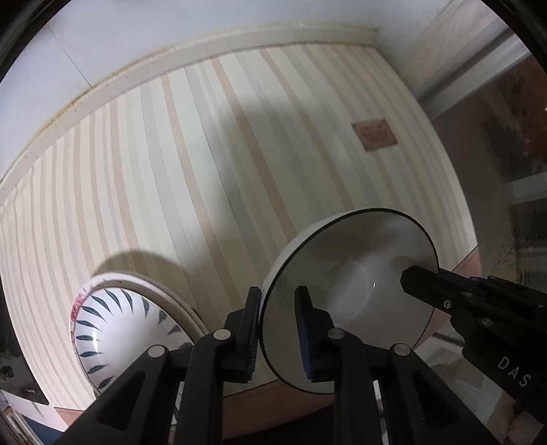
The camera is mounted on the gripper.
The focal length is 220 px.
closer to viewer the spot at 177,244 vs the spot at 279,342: the spot at 279,342
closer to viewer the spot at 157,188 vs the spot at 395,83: the spot at 157,188
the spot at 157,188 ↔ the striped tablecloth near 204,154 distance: 7.3 cm
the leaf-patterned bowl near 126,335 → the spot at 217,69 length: 39.8 cm
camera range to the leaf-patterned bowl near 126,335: 19.8 cm
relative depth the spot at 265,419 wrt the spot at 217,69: -5.6 cm
